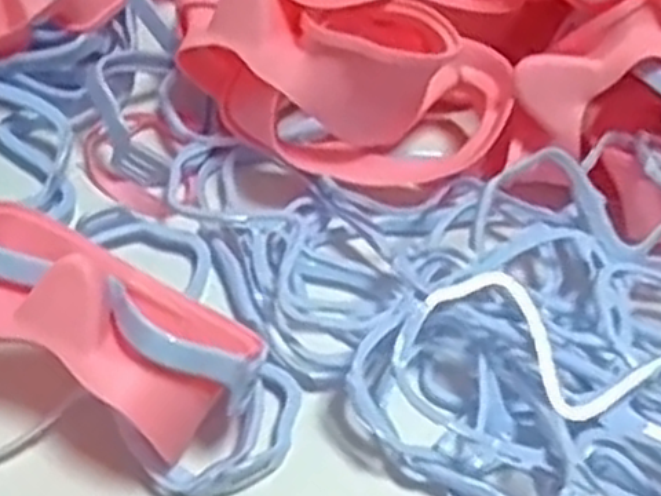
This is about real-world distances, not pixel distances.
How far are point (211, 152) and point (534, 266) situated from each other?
178 mm

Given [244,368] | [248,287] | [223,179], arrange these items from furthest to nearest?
[223,179] → [248,287] → [244,368]

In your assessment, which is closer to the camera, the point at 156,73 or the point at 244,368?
the point at 244,368

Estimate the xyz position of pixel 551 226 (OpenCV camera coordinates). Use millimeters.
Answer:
(104, -9, 496)

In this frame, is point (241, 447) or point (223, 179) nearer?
point (241, 447)

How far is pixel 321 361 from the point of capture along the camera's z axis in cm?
46.0

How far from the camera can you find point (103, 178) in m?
0.52

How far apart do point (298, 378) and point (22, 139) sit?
212mm

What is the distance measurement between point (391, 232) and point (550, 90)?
0.10 m

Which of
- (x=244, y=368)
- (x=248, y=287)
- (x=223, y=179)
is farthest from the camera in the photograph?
(x=223, y=179)

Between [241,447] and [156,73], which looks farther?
[156,73]

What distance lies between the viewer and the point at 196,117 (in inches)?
21.58

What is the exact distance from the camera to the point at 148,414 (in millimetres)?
397

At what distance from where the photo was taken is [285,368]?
455 millimetres

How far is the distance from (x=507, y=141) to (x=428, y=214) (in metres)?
0.05

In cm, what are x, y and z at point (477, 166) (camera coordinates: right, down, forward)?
(7.1, -4.0, 51.1)

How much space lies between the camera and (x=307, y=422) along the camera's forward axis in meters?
0.45

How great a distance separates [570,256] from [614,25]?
0.11 m

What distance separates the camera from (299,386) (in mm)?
451

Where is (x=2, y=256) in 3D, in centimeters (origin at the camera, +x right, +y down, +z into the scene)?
(-14.0, 0.3, 40.4)

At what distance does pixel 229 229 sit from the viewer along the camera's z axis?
1.610 ft

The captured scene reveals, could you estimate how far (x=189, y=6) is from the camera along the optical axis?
51.2 centimetres

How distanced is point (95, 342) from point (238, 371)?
59mm
